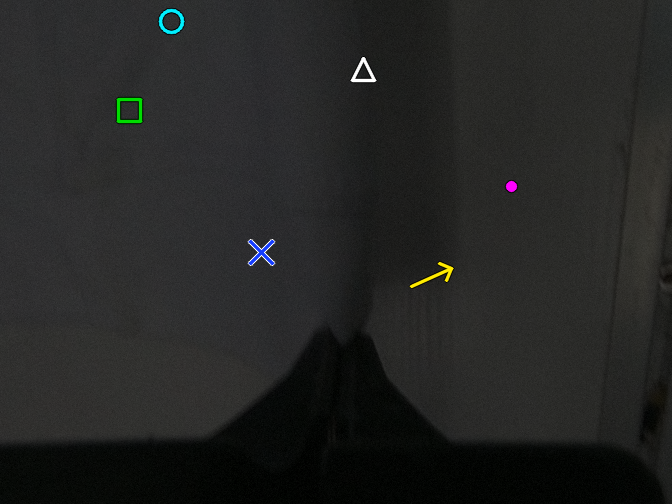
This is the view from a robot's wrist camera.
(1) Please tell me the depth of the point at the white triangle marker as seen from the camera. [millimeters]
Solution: 179 mm
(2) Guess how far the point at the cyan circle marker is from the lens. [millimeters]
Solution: 198 mm
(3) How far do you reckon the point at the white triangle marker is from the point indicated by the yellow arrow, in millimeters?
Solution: 76 mm
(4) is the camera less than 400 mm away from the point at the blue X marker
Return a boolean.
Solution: true
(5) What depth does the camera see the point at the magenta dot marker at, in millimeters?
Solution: 183 mm
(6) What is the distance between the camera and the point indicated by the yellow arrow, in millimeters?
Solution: 196 mm
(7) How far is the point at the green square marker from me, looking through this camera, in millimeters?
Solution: 214 mm
